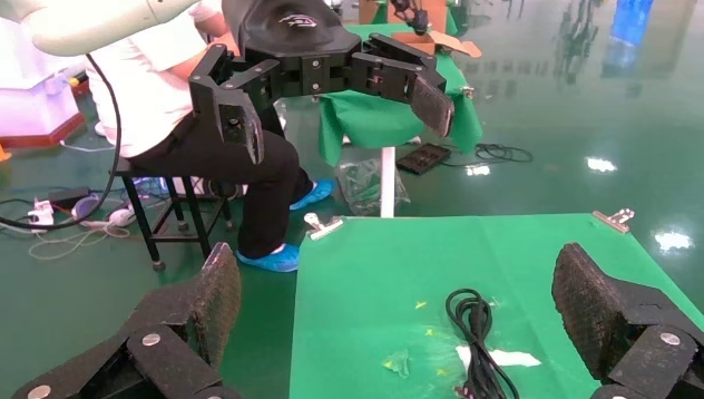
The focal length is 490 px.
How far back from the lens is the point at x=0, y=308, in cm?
Looks like 161.1 cm.
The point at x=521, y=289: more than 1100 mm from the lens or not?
No
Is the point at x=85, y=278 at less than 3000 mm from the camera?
Yes
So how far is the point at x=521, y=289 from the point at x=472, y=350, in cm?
approx 19.5 cm
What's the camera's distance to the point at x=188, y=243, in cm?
Approximately 189.8 cm.
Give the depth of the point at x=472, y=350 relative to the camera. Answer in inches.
Maybe 26.1 in.
